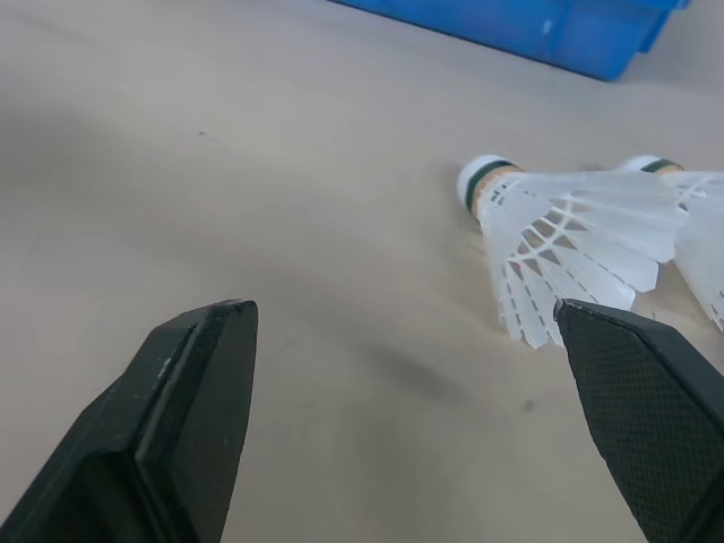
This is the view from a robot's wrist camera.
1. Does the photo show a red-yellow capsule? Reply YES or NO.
NO.
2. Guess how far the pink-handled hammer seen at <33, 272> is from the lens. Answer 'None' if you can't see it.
None
3. Is the shuttlecocks seen at <554, 243> less than 38cm away from where the picture was taken? Reply YES or NO. Answer 'None' if you can't see it.
YES.
4. Compute the norm of the vector from the surface at <631, 416> to the surface at <419, 256>.
9.9cm.
5. What distance separates the surface at <575, 215> from the camera?
15.9cm.
